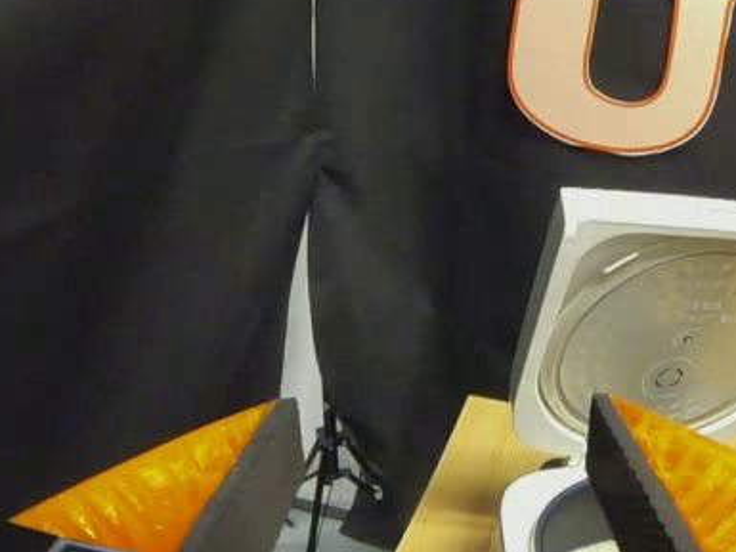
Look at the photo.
Hey, which is nearer the camera, pixel (37, 321) or pixel (346, 312)? Answer: Pixel (37, 321), I think.
Estimate, in the real 3D scene, the distance from pixel (37, 321) to pixel (486, 6). Answer in cm. Round it. Answer: It comes to 70 cm.
Distance between pixel (346, 312) and pixel (366, 226) please
Answer in cm. Round it. Answer: It's about 17 cm.
closer to camera: pixel (721, 276) or pixel (486, 6)? Answer: That would be pixel (721, 276).
Tell me which of pixel (398, 20) and pixel (366, 226) is more distant from the lens. Answer: Pixel (366, 226) is further away.
what depth is pixel (526, 520) at
Answer in cm. Round it. Answer: 41 cm from the camera.
